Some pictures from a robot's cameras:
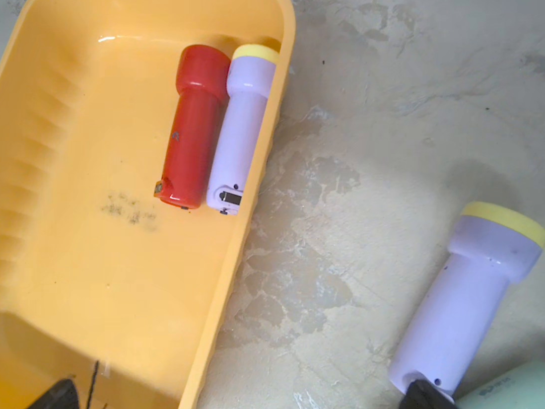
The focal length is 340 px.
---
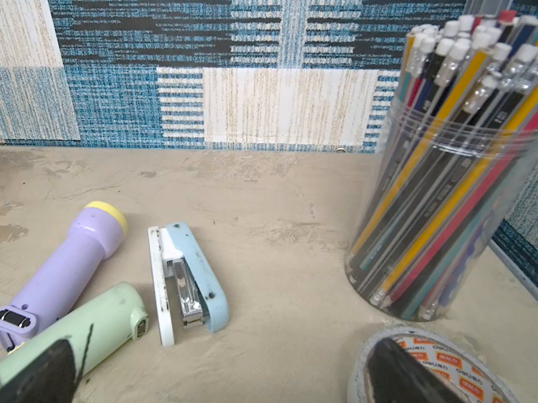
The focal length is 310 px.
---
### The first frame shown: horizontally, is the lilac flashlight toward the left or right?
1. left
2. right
2.

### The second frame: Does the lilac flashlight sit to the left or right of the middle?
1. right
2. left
2.

